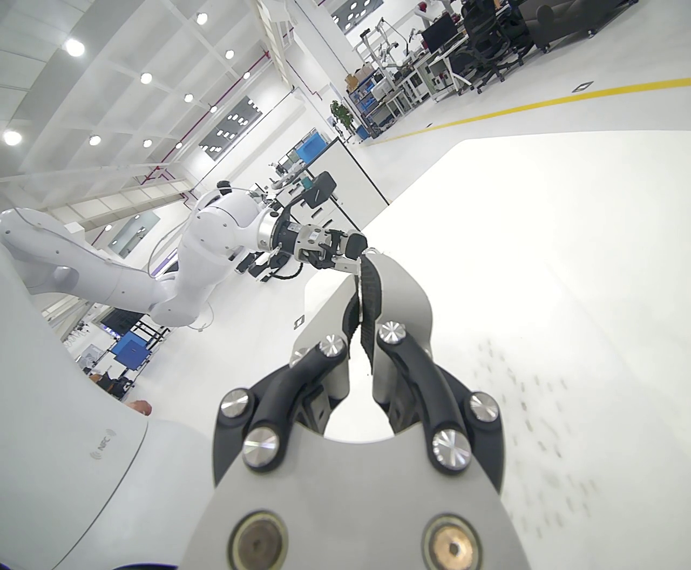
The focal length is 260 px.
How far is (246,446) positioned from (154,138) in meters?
7.014

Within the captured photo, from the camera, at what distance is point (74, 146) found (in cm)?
361.9

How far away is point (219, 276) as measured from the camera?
1.636ft

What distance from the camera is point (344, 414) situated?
318 mm

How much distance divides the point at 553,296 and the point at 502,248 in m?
0.105

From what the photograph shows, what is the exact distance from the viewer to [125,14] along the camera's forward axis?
8.638ft

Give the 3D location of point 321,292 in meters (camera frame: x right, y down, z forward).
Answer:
(-0.063, 0.055, 0.644)

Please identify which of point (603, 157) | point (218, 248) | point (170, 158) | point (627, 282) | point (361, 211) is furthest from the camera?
point (170, 158)

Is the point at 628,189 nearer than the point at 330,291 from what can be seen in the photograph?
Yes

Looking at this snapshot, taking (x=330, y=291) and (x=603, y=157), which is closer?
(x=603, y=157)

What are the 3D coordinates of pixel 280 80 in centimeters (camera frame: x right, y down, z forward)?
(-153.9, -437.5, 579.1)

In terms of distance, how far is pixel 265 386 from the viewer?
78mm

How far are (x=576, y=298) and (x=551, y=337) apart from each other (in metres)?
0.044

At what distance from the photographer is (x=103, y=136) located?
13.005 feet

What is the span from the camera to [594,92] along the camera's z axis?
5.590ft

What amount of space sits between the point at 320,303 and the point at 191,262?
28.1 cm

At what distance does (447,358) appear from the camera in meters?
0.272

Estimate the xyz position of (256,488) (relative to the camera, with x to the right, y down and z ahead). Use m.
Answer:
(-0.020, 0.047, 0.053)

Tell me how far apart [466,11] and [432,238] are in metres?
4.659

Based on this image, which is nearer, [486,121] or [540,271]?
[540,271]

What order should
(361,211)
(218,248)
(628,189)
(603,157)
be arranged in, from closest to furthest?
(628,189) < (603,157) < (218,248) < (361,211)

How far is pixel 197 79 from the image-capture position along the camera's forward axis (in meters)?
4.746

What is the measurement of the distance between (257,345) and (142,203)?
4.961 metres
